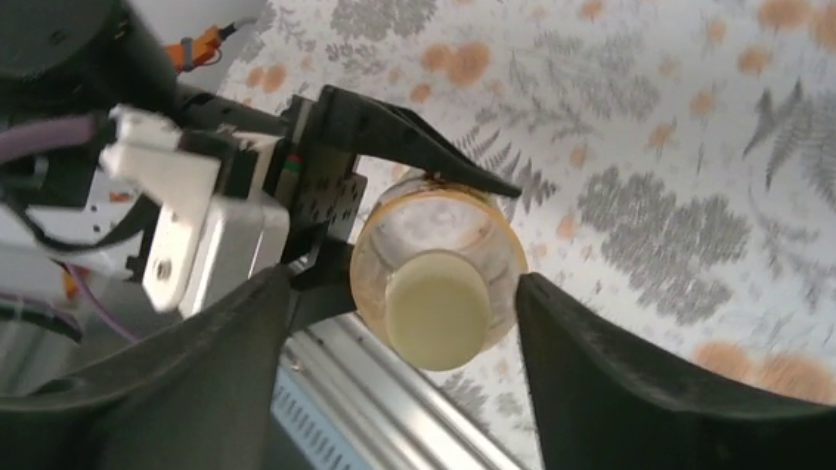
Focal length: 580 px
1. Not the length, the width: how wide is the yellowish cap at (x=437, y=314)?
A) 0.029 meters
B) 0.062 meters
A
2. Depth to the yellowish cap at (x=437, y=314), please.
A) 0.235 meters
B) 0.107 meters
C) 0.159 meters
C
